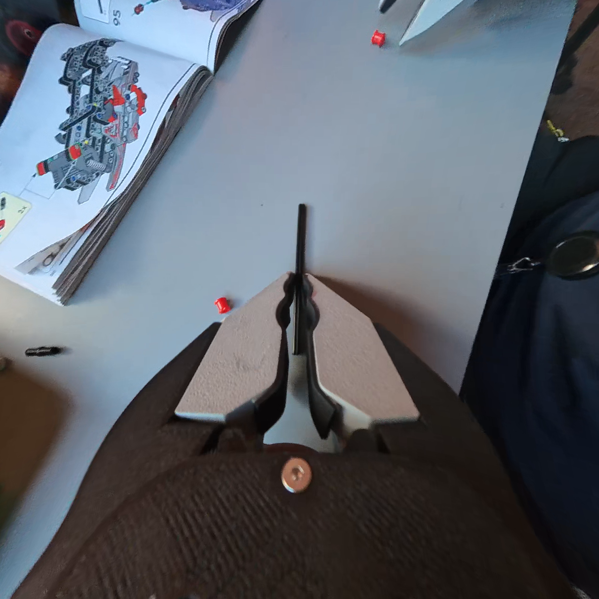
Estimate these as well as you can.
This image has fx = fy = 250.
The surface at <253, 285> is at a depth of 16 cm.
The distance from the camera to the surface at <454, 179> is 16 cm.
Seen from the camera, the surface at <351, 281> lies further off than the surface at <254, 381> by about 8 cm.
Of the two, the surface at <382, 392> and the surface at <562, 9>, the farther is the surface at <562, 9>.
